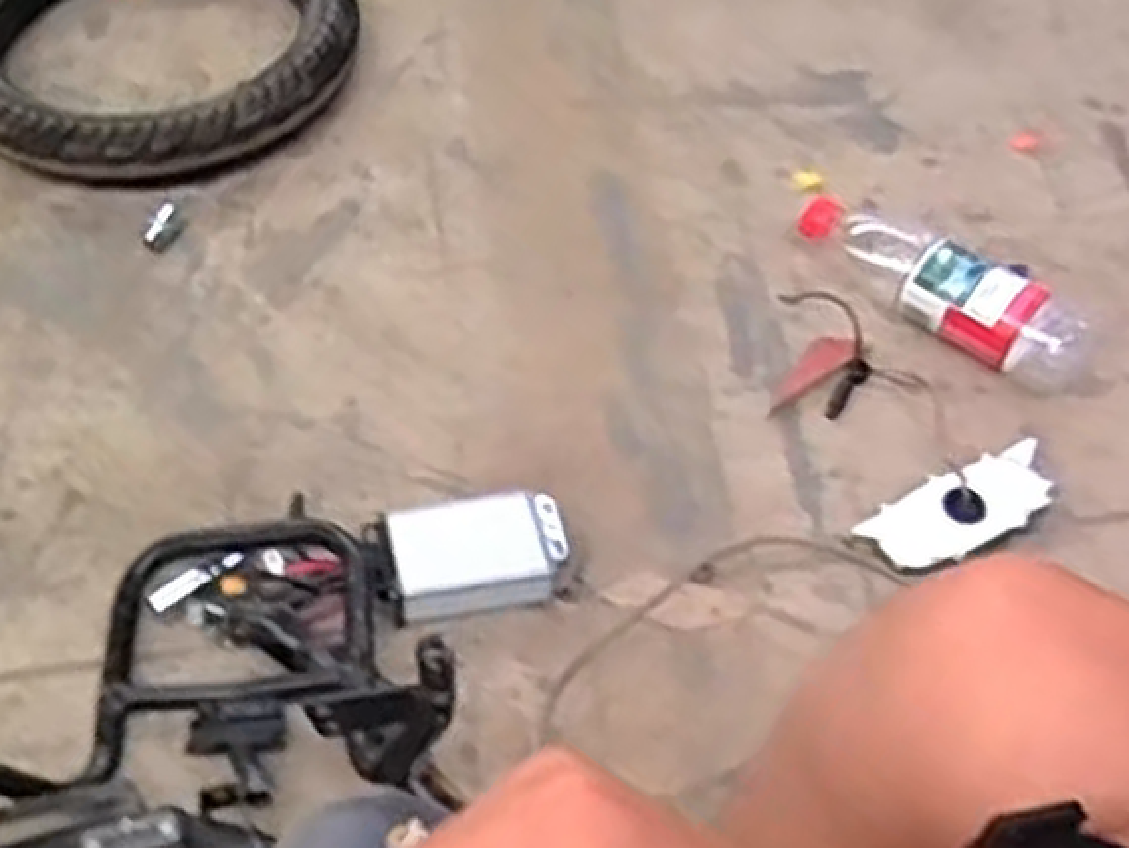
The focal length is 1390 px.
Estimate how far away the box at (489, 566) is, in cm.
91.7
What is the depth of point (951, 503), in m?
0.927
